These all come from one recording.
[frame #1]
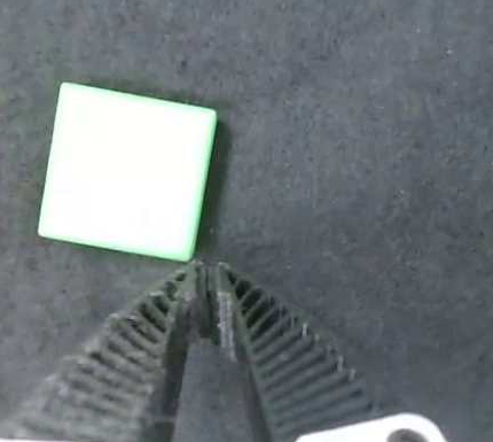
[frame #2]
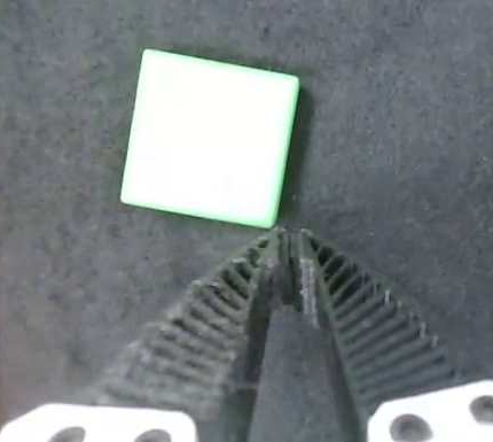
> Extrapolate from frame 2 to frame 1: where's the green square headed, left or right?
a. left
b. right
a.
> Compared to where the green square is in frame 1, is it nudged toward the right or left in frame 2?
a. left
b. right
b.
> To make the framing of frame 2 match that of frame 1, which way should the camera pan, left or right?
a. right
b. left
a.
